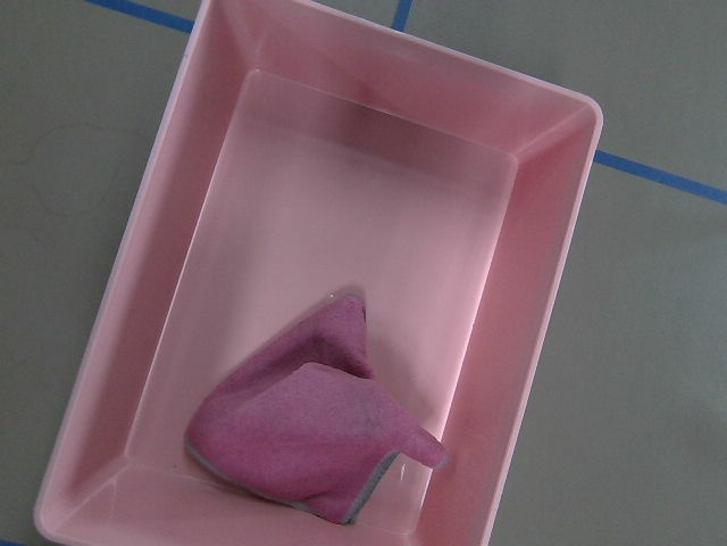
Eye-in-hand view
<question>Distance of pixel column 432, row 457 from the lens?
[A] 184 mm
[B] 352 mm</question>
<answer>B</answer>
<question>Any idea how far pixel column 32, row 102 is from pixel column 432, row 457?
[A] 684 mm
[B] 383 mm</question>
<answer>B</answer>
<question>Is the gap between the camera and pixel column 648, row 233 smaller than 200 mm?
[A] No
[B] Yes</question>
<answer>A</answer>
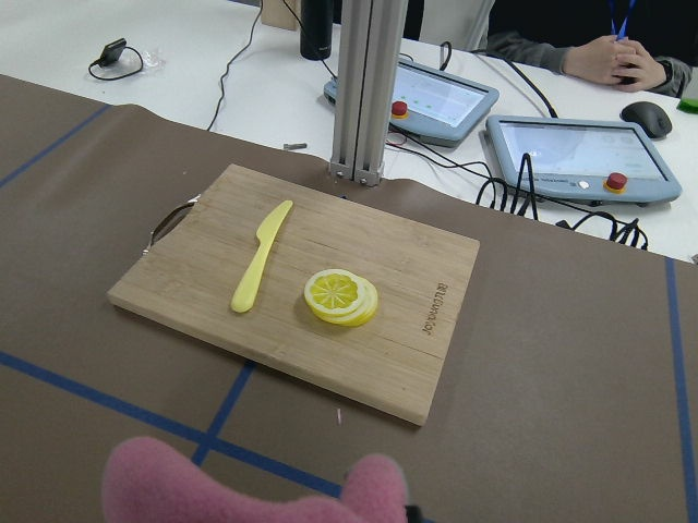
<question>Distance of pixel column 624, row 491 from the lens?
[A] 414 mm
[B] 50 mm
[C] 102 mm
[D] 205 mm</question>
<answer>A</answer>
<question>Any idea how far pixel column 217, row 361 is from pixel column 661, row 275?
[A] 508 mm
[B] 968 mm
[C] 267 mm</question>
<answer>A</answer>
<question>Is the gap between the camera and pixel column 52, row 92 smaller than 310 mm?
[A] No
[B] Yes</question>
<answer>A</answer>
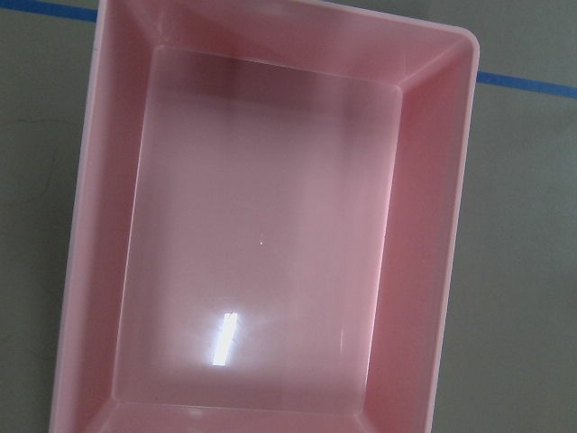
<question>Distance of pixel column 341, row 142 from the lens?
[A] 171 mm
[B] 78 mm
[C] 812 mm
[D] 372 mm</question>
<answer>D</answer>
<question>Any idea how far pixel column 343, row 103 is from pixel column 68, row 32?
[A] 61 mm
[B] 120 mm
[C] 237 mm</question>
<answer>C</answer>
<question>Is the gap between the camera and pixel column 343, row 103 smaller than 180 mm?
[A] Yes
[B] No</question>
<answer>B</answer>
